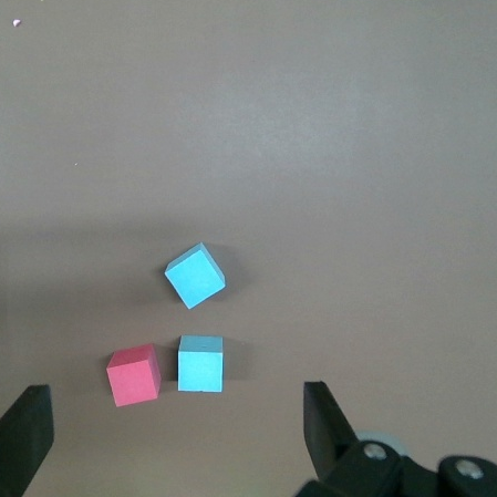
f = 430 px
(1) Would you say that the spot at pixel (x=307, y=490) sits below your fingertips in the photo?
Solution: yes
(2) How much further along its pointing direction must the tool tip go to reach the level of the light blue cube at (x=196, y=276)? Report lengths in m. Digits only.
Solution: 0.405
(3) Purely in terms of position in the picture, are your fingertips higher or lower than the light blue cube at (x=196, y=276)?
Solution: lower
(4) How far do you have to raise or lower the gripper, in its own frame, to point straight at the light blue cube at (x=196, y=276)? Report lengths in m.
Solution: down 0.044
